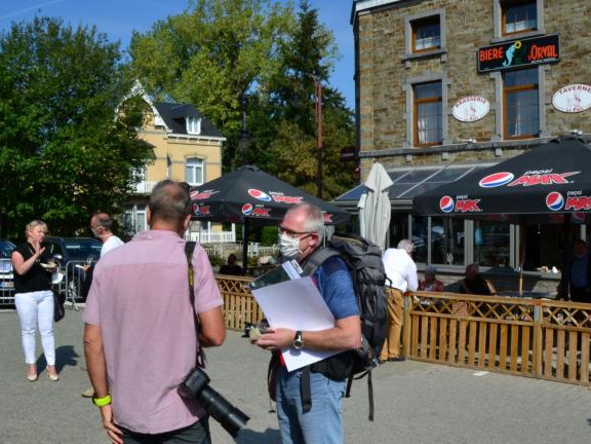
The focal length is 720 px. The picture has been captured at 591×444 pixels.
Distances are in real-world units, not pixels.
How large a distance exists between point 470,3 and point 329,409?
17693 millimetres

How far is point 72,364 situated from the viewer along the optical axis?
9214 mm

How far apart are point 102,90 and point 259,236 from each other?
21254 millimetres

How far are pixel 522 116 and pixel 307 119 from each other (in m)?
38.2

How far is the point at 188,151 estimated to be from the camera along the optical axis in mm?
47279

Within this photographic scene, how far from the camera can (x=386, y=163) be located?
68.9 ft

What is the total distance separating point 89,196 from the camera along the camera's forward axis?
1098 inches

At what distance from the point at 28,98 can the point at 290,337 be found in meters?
25.2

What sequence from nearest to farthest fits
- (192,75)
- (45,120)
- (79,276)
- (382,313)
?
(382,313) < (79,276) < (45,120) < (192,75)

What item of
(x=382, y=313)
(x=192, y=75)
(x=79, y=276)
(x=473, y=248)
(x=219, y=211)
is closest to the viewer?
(x=382, y=313)

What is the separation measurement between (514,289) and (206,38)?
1493 inches

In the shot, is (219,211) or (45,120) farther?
(45,120)

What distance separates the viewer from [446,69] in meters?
19.8

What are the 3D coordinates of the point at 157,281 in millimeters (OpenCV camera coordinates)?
(-585, 250, 3030)

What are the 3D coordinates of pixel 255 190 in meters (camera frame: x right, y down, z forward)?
(-0.69, -0.54, 12.45)

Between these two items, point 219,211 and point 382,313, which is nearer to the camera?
point 382,313

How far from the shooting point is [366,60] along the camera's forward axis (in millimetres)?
21245

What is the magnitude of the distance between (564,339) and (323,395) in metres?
5.66

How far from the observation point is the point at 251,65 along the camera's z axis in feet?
167

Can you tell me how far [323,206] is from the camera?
13.9 meters

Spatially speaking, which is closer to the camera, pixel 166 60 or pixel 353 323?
pixel 353 323

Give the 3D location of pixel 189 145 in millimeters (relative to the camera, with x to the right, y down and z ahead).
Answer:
(-7025, -5054, 47343)

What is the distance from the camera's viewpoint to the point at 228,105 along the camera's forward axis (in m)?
52.6
